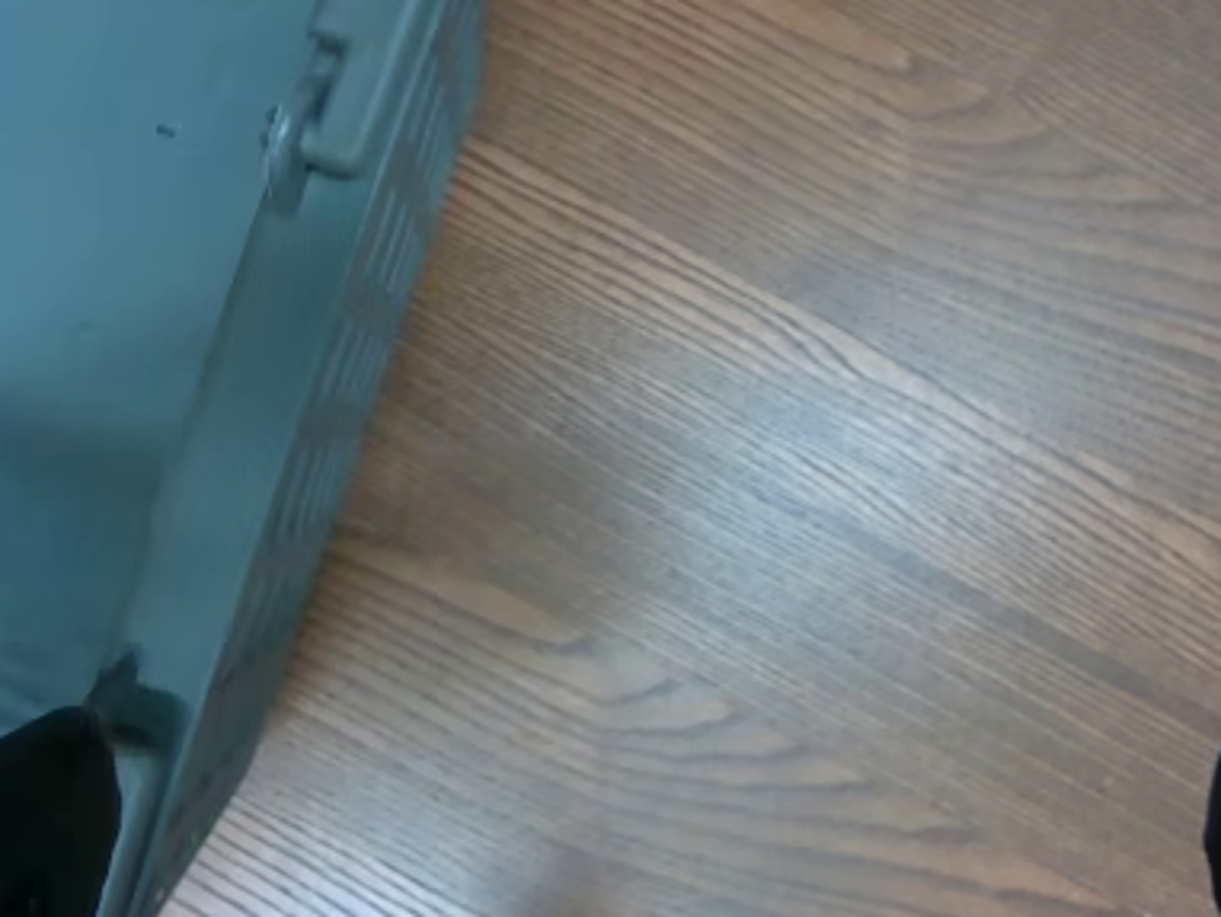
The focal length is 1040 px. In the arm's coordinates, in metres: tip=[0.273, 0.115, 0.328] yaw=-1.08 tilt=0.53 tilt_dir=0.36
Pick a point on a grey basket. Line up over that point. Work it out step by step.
Grey basket: pixel (49, 68)
Where the gripper would land: (581, 537)
Offset right in the image ≈ -0.216 m
Offset up in the image ≈ 0.185 m
Image right, in the arm's axes = (cos(yaw), sin(yaw)) = (cos(-1.08), sin(-1.08)) = (0.471, -0.882)
Image up, in the arm's axes = (-sin(yaw), cos(yaw)) = (0.882, 0.471)
Move = offset right × image right + offset up × image up = -0.216 × (0.471, -0.882) + 0.185 × (0.882, 0.471) = (0.061, 0.278) m
Goal = tip + move = (0.273, 0.115) + (0.061, 0.278) = (0.334, 0.393) m
Distance to move = √(0.061² + 0.278²) = 0.285 m
Lined up before the move (within 0.02 m)? 0.285 ≥ 0.02, so no
